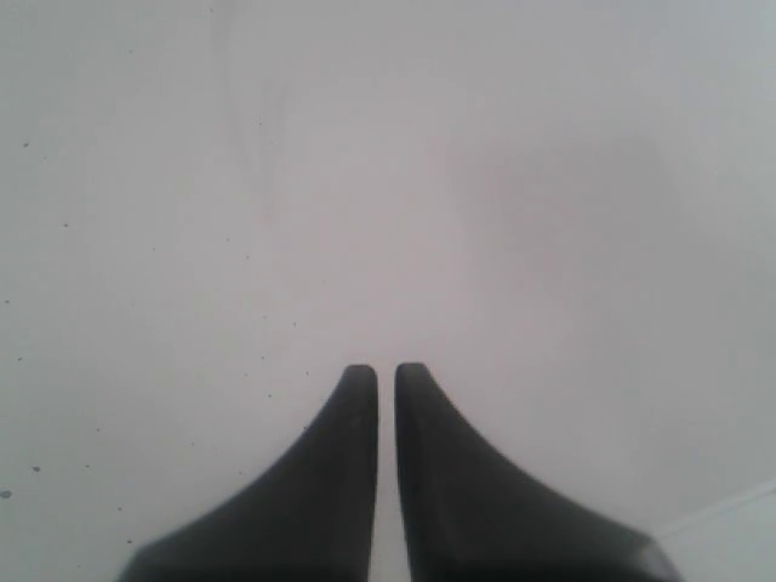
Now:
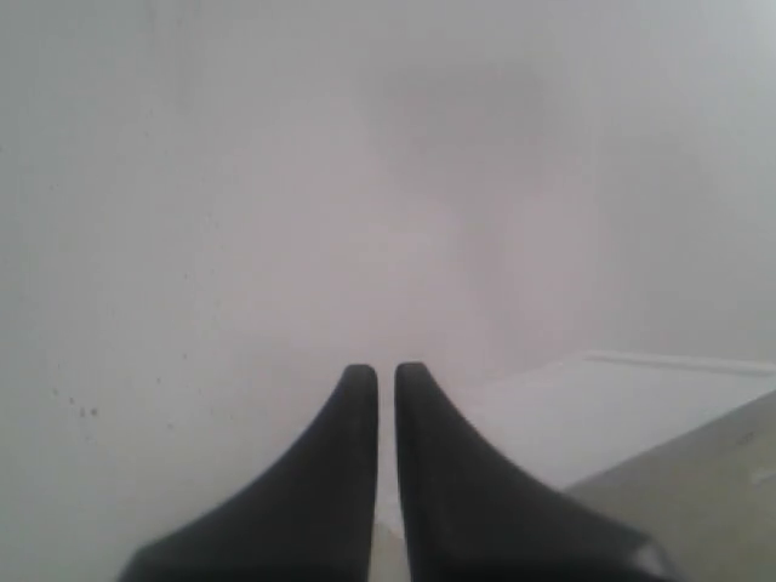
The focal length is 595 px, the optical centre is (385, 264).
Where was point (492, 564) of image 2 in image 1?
on the gripper
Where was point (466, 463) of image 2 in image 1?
on the gripper
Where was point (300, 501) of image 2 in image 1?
on the gripper
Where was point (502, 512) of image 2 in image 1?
on the gripper
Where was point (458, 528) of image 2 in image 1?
on the gripper
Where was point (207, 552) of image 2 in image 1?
on the gripper
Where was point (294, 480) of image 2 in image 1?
on the gripper
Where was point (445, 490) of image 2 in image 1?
on the gripper
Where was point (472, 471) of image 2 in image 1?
on the gripper
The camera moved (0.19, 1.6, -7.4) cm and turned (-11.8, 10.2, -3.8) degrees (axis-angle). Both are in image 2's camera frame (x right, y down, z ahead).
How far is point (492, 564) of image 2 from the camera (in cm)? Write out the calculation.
In image 1: it moves with the camera, so can't triangulate
Depth ≈ 4.9 cm
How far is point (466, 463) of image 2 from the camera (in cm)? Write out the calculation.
In image 1: it moves with the camera, so can't triangulate
Depth ≈ 7.4 cm
